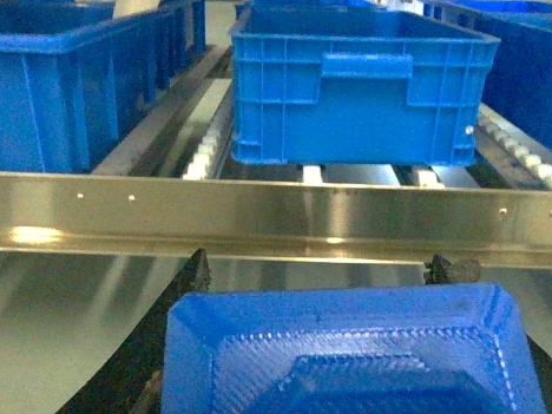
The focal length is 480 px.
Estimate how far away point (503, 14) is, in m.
0.898
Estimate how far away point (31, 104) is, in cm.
48.3
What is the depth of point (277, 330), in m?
0.064
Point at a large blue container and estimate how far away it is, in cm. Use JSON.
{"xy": [11, 84], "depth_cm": 48.0}
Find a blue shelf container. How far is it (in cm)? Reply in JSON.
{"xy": [426, 361], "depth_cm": 6.0}
